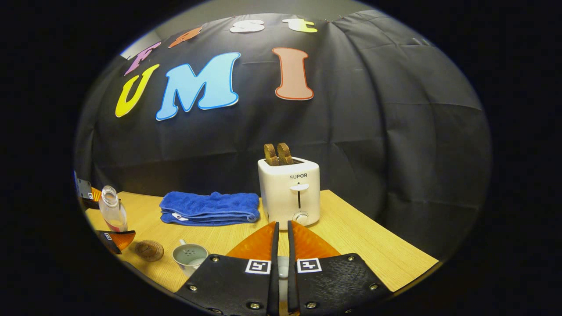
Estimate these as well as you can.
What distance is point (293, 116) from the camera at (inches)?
19.7 inches.
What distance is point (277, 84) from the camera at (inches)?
18.4 inches.
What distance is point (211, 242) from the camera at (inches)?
9.2 inches.
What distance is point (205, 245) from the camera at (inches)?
8.5 inches.
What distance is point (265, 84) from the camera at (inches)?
18.0 inches.
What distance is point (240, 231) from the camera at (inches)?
11.3 inches.
